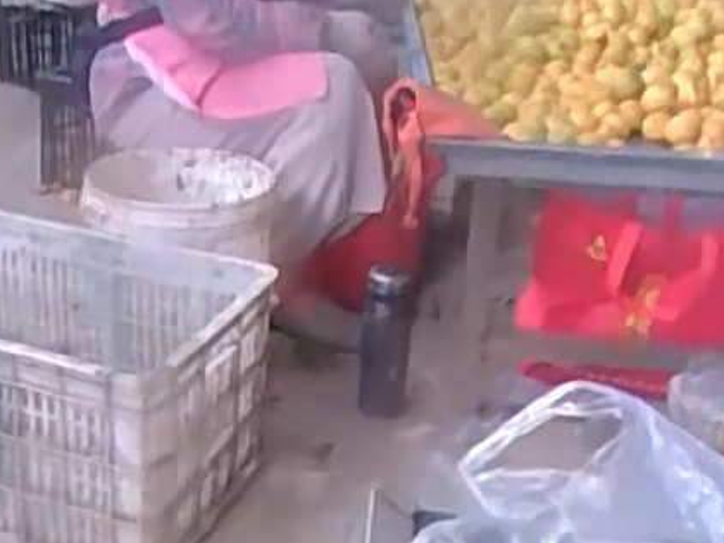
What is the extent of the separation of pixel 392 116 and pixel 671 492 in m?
1.238

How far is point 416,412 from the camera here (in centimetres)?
227.5

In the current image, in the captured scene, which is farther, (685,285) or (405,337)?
(405,337)

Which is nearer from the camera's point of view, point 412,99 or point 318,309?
point 412,99

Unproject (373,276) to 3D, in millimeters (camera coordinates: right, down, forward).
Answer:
(20, 9, 2074)

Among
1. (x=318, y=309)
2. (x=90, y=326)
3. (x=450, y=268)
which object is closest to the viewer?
(x=90, y=326)

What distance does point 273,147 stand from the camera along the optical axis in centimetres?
216.2

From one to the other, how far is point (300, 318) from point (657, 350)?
73.4 centimetres

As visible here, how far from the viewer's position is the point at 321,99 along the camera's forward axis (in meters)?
2.032

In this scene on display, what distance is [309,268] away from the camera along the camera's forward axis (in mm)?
2218

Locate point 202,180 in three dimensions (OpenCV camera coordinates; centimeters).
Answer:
(-32.5, -18.6, 227.4)

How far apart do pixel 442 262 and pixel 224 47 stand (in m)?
0.640

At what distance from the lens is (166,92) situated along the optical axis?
2.618 m

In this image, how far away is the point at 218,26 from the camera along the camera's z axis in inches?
84.86

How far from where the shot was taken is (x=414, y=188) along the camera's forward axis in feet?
6.303

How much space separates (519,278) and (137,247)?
73.1 centimetres

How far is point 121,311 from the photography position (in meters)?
1.595

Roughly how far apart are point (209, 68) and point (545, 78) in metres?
0.778

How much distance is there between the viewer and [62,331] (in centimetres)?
165.6

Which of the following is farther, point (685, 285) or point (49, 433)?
point (685, 285)

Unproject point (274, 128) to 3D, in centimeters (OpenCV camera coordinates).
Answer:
(-16.9, -27.8, 217.2)

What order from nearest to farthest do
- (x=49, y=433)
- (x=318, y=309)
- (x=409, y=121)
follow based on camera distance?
1. (x=49, y=433)
2. (x=409, y=121)
3. (x=318, y=309)

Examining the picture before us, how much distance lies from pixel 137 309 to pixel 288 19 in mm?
770
